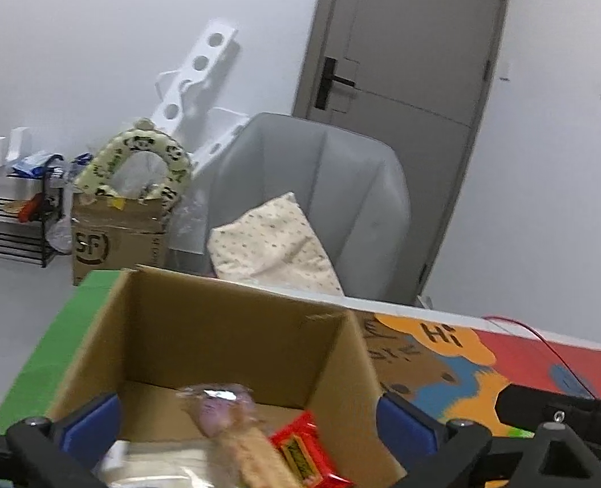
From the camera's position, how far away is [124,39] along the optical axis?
1.590 meters

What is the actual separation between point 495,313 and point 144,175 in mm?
1473

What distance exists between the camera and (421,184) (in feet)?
6.569

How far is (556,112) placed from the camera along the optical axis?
135.1 cm

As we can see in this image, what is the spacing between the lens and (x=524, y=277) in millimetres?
1432

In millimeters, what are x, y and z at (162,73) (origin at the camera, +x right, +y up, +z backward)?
(-539, 709, -1574)

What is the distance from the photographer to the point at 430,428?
101mm

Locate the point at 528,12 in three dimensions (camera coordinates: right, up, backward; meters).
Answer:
(1.052, 1.069, -1.514)

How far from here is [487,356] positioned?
49.8cm

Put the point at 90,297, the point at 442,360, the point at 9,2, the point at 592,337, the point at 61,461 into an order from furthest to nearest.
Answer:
the point at 9,2, the point at 592,337, the point at 442,360, the point at 90,297, the point at 61,461

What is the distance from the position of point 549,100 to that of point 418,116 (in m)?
0.642

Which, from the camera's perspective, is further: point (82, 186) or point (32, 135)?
point (32, 135)

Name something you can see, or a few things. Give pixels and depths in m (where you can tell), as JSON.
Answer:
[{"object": "long biscuit pack", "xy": [260, 472], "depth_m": 0.196}, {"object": "grey chair", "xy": [311, 200], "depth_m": 1.064}, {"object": "open cardboard box", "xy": [139, 338], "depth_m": 0.283}, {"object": "white packet", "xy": [163, 469], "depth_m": 0.180}, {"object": "red snack packet", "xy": [308, 457], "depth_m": 0.225}, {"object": "red cable", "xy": [534, 335]}]

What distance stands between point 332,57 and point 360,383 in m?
1.754

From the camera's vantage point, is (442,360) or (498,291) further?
(498,291)

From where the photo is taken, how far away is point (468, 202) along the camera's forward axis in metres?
1.921

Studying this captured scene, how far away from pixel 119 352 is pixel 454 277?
1.883m

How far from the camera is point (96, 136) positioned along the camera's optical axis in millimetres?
1723
